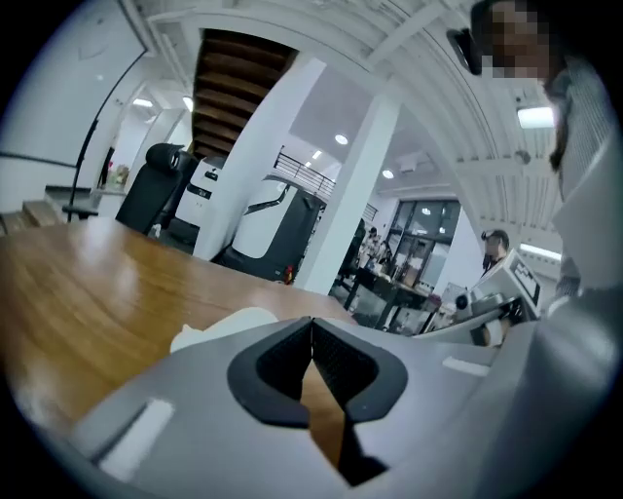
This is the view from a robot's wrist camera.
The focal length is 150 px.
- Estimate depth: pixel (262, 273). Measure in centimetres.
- 133.9 cm.
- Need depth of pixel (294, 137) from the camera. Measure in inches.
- 205.6 in.
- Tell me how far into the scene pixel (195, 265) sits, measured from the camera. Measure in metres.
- 0.389 m.
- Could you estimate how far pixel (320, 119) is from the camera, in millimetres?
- 4054 mm.
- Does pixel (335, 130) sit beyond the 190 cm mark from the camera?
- Yes.
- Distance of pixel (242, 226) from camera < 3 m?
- Yes.
